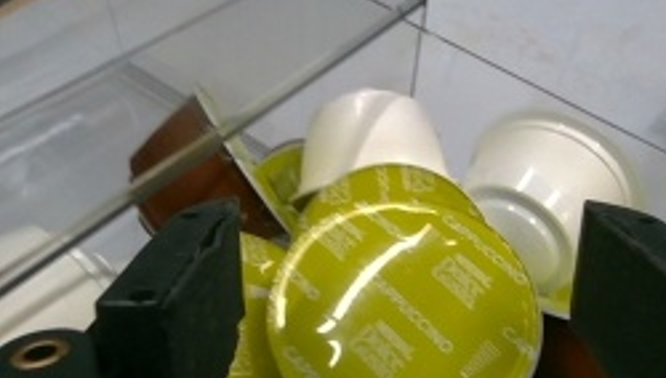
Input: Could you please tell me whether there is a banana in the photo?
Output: No, there is no banana in view.
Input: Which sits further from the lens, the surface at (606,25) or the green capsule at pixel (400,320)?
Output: surface at (606,25)
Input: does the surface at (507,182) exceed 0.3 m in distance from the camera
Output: No.
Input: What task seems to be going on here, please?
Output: The gripper seems to be reaching in to pick up a coffee capsule from a pile.
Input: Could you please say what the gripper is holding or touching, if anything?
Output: Nothing clearly; its jaws look open
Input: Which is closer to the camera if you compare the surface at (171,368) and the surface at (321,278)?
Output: surface at (171,368)
